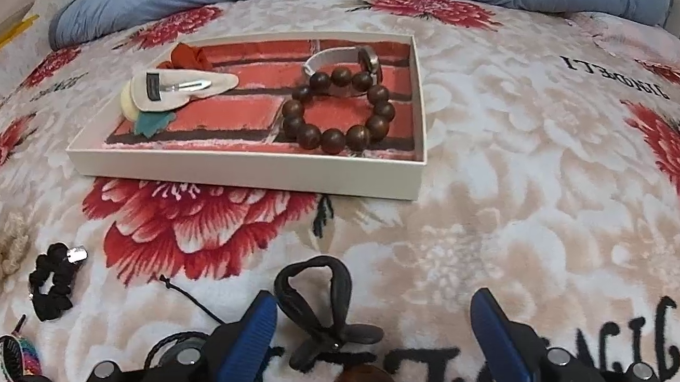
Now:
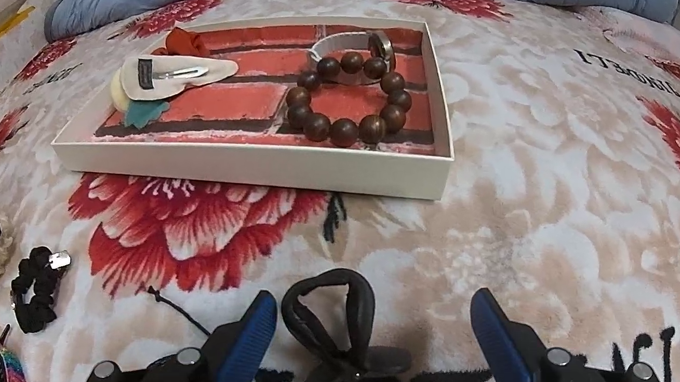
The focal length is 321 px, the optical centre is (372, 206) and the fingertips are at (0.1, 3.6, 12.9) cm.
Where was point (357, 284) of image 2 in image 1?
[335, 267]
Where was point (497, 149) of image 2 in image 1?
[472, 153]
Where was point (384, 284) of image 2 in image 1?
[365, 272]
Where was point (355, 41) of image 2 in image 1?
[346, 55]
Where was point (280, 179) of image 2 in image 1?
[275, 183]
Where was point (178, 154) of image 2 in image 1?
[184, 161]
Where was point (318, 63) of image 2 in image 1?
[311, 77]
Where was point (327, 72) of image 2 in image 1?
[319, 85]
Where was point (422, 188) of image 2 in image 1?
[401, 189]
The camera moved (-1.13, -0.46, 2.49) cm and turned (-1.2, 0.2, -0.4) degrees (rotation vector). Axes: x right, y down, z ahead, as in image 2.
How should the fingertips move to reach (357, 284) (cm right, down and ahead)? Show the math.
Same point in image 1: (335, 267)
Lens distortion: small
Corrected for the turn = (335, 267) rotated by (1.2, -0.2, 0.4) degrees = (334, 260)
Parallax in y = 260 − 284 = -24 px
Pixels from centre = 260 − 206 = 54 px
Depth = (focal length × move down − pixels from centre × move ahead) / parallax = (321 × (-0.46) − 54 × 2.49) / (-24) = (-147.66 − 134.46) / (-24) = -282.12 / (-24) = 11.8 cm
Right of the camera = (x − centre x) × depth / focal length = (357 − 372) × 11.8 / 321 = -0.6 cm
Down from the camera = (y − centre y) × depth / focal length = (284 − 206) × 11.8 / 321 = 2.9 cm
From the fingertips = (right, down, depth) − fingertips = (-0.6, 2.9, 11.8) − (0.1, 3.6, 12.9) = (-0.7, -0.7, -1.1) cm
Would the fingertips close on that exact spot? yes
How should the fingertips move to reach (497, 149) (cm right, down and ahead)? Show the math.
Same point in image 1: (472, 153)
Lens distortion: too large to triangulate
Estimated depth ≈ 21.6 cm
Right of the camera ≈ 9.0 cm
Down from the camera ≈ -4.1 cm
From the fingertips = (right, down, depth) − fingertips = (9.0, -4.1, 21.6) − (0.1, 3.6, 12.9) = (8.9, -7.7, 8.7) cm
Would the fingertips close on that exact spot? no
